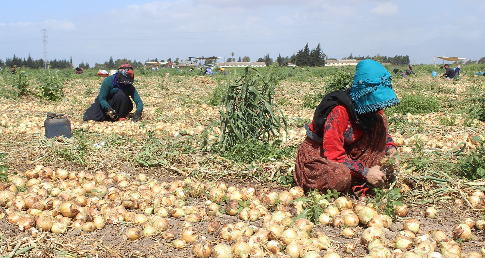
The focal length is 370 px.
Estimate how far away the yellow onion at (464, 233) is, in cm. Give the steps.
Edges: (452, 232), (471, 232)
Actual size: about 10.0 cm
Apparent size = 471 - 452 = 19 px
Distance from the camera = focal length * actual size / apparent size = 370 * 10.0 / 19 = 194.7 cm
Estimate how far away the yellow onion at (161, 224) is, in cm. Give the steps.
Edges: (152, 224), (168, 224)
Actual size: about 9.1 cm
Apparent size = 168 - 152 = 16 px
Distance from the camera = focal length * actual size / apparent size = 370 * 9.1 / 16 = 210.4 cm
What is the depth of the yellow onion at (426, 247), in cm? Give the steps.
Edges: (416, 246), (435, 246)
Actual size: about 9.2 cm
Apparent size = 435 - 416 = 19 px
Distance from the camera = focal length * actual size / apparent size = 370 * 9.2 / 19 = 179.2 cm
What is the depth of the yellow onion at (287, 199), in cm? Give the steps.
Edges: (290, 192), (282, 203)
Actual size: about 9.5 cm
Apparent size = sqrt((290 - 282)^2 + (203 - 192)^2) = 14 px
Distance from the camera = focal length * actual size / apparent size = 370 * 9.5 / 14 = 251.1 cm
